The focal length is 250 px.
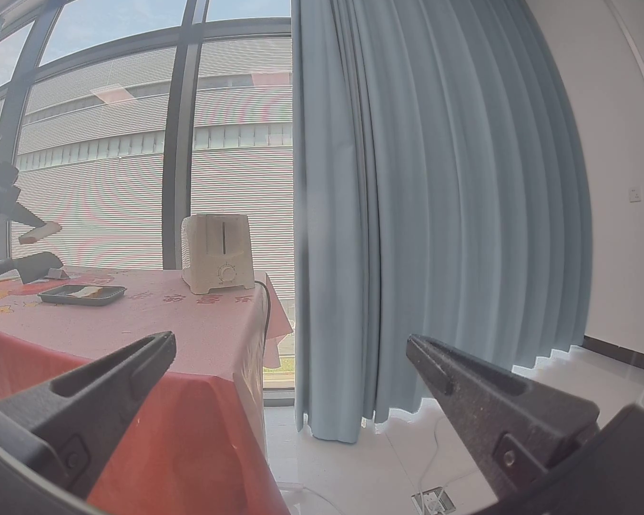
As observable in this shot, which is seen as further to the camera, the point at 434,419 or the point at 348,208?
the point at 434,419

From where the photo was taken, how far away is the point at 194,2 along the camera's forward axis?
815 millimetres

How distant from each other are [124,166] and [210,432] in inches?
51.18

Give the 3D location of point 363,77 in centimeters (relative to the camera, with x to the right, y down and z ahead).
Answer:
(20.1, -76.5, 89.7)

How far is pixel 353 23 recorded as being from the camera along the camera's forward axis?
85.7 cm

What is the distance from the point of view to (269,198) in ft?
3.505

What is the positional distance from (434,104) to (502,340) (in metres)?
1.242

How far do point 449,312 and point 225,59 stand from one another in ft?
5.416

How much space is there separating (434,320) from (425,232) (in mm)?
398

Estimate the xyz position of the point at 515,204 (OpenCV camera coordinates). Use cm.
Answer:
(99.0, -23.0, 108.2)

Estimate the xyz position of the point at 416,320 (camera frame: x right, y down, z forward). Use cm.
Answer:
(40.8, 27.8, 105.9)

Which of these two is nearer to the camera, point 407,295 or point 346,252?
point 346,252

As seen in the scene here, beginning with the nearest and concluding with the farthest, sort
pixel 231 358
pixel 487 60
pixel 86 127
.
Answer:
1. pixel 231 358
2. pixel 86 127
3. pixel 487 60

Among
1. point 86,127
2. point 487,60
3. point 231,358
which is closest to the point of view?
point 231,358

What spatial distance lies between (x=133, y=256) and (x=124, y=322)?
964mm

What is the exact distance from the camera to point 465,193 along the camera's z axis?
103.1 cm

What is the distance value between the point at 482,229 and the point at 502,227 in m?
0.119

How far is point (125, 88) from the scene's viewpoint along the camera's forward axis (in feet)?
2.900

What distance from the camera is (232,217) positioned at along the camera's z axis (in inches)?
19.37

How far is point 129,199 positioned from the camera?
973 mm

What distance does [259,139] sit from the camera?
3.371ft

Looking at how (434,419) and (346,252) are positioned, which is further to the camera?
(434,419)

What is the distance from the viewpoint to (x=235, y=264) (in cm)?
50.6
